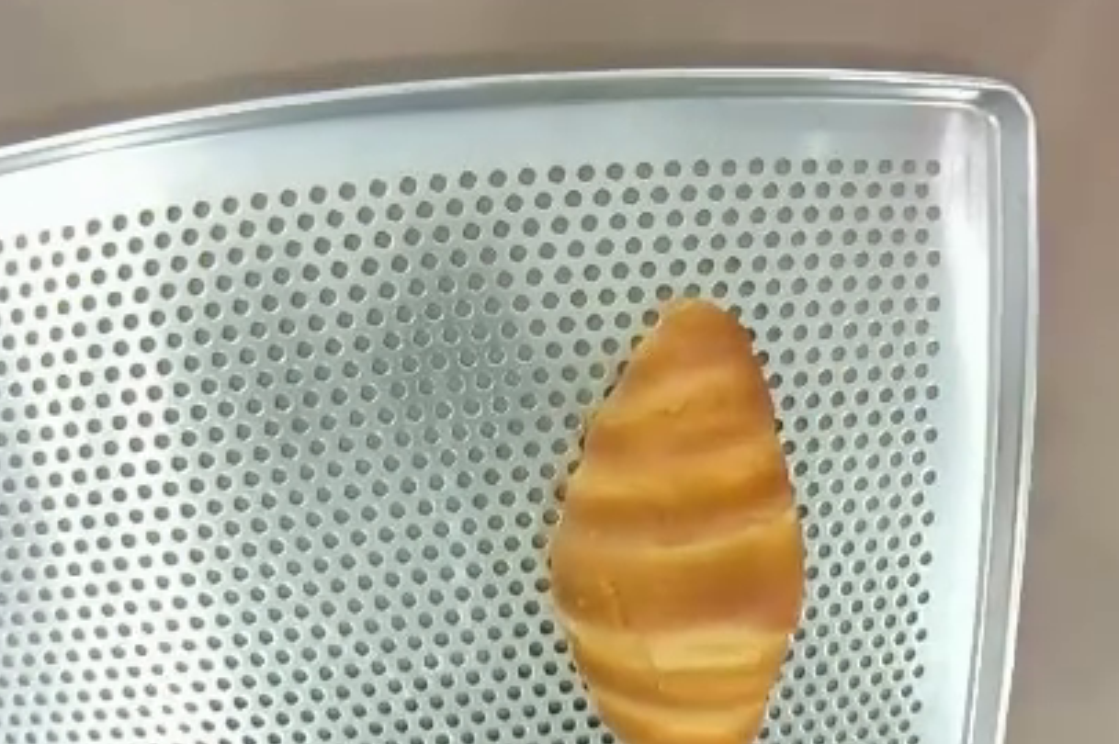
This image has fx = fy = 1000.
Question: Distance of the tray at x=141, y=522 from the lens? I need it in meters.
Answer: 0.272m.

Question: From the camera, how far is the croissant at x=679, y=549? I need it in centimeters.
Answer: 25.4cm.

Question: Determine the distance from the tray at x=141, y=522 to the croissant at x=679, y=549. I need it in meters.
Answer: 0.156m.

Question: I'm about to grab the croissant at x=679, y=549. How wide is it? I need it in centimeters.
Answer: 6.8cm.

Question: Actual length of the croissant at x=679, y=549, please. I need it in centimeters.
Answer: 11.8cm.

